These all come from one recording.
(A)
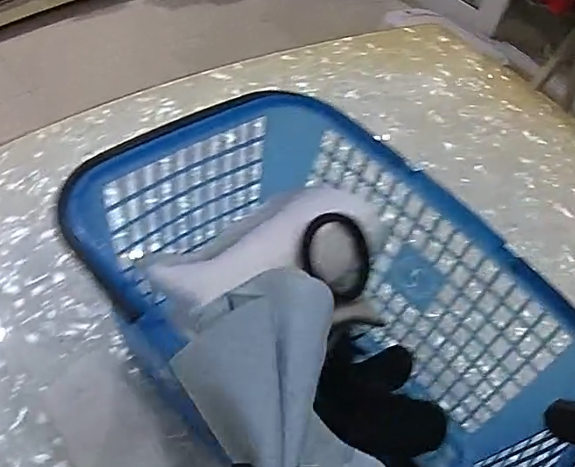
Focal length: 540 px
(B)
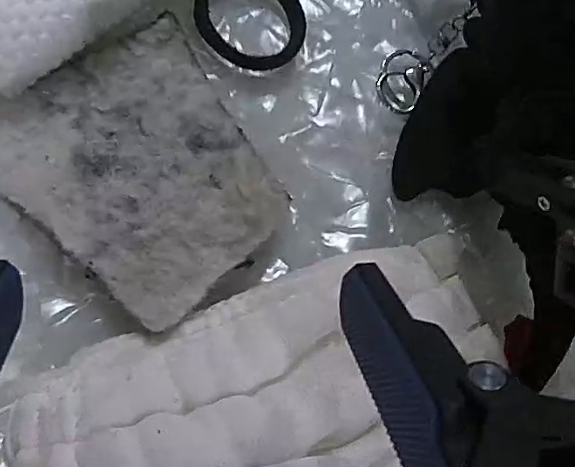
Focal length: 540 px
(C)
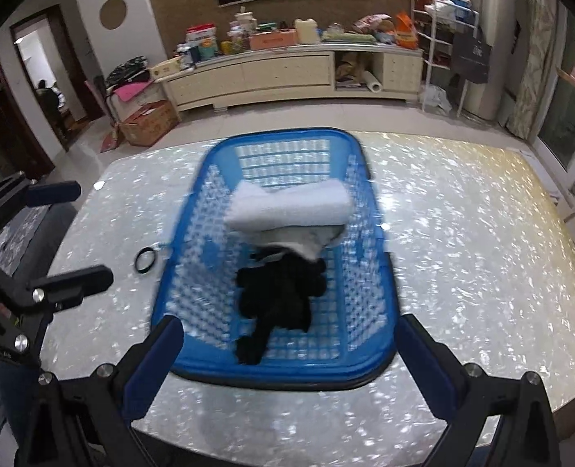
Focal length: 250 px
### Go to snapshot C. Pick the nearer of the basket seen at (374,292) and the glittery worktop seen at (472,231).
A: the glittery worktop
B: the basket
B: the basket

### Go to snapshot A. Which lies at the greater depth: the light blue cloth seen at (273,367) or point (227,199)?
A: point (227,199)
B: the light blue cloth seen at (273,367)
A: point (227,199)

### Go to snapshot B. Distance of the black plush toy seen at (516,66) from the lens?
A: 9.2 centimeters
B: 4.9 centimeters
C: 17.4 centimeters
C: 17.4 centimeters

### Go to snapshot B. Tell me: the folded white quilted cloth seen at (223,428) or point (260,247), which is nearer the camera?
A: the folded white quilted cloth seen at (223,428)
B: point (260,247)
A: the folded white quilted cloth seen at (223,428)

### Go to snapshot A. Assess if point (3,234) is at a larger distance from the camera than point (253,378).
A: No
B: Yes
B: Yes

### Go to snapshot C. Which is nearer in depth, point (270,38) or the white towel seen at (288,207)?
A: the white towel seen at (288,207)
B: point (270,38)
A: the white towel seen at (288,207)

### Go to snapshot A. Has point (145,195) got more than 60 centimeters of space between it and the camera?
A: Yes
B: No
B: No

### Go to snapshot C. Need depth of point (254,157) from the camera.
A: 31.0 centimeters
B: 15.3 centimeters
A: 31.0 centimeters

